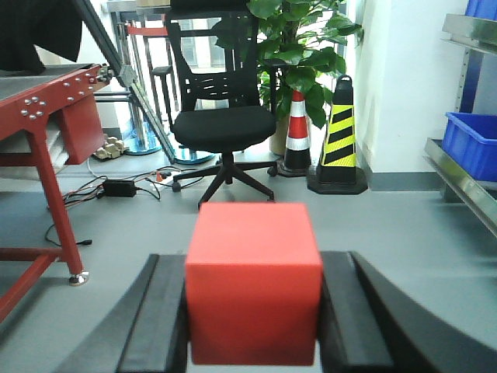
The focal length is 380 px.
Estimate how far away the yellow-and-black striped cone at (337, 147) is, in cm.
204.2
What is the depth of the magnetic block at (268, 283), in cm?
8.7
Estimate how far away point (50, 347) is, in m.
1.30
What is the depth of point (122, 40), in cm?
264.4
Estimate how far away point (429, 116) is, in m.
1.90
